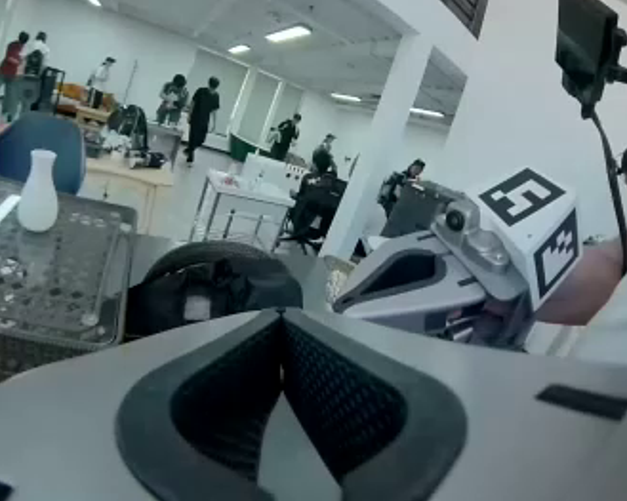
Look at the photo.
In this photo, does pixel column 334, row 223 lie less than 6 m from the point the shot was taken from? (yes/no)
Yes
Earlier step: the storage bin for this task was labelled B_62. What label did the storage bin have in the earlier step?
The storage bin was labelled B_62.
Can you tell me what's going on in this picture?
A gripper's view of a bright workshop-like room shows a white vase on the left, another gripper with black-and-white markers on the right, and several people among tables in the background.
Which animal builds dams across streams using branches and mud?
The beaver
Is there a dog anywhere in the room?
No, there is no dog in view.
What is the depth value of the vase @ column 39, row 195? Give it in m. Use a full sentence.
The camera is separated from the vase @ column 39, row 195 by 0.51 m.
